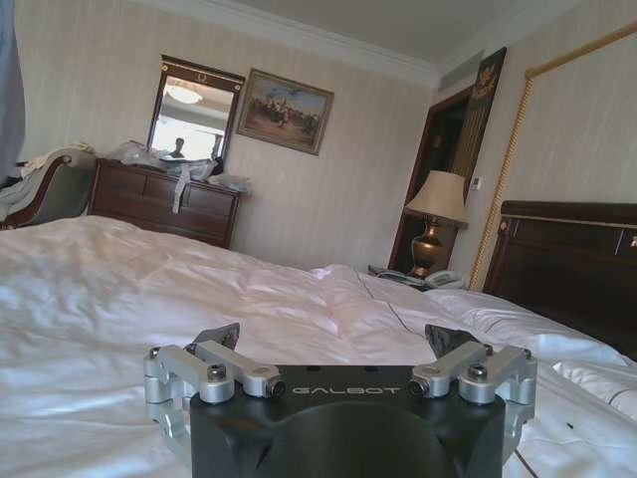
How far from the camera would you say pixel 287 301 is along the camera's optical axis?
3.866 ft

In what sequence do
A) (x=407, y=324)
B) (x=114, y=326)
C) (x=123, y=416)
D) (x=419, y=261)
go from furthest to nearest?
(x=419, y=261) → (x=407, y=324) → (x=114, y=326) → (x=123, y=416)

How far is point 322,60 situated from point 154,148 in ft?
5.845

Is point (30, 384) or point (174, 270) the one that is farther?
point (174, 270)

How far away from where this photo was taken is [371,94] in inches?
149.34

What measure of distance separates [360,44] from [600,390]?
3.588 m

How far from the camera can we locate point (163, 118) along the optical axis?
11.643 ft

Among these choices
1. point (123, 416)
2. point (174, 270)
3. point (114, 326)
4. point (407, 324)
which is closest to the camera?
point (123, 416)

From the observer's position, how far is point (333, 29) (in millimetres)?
3573

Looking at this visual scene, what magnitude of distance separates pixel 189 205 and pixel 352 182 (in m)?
1.583

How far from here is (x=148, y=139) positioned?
3.569 metres

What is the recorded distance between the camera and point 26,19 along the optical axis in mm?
3365

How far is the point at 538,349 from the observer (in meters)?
1.261

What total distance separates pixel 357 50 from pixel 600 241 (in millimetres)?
2956

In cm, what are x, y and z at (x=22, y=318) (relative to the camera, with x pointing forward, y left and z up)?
(67.3, 50.7, -13.3)

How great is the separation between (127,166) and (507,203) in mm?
2780

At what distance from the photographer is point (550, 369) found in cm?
88.6

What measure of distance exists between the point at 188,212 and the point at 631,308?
2897 mm

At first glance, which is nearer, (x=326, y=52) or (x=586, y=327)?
(x=586, y=327)

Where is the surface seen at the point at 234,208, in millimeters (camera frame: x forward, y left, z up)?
(3281, 663, 279)

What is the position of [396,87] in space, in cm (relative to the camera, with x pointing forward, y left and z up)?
(381.2, -81.7, 151.9)

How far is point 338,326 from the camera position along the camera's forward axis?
3.431 feet

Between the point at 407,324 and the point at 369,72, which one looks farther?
the point at 369,72
